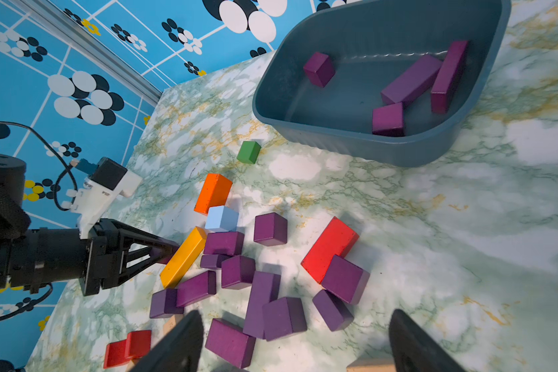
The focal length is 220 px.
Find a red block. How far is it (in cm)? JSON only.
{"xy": [338, 237], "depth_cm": 22.4}
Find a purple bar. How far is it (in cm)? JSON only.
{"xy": [413, 82], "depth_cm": 24.2}
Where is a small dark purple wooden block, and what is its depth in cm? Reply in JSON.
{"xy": [265, 288], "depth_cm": 24.2}
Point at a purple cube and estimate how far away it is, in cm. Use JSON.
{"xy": [318, 68], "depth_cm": 30.8}
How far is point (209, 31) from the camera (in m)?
0.456
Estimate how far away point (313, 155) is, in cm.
29.5
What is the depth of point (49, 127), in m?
0.527
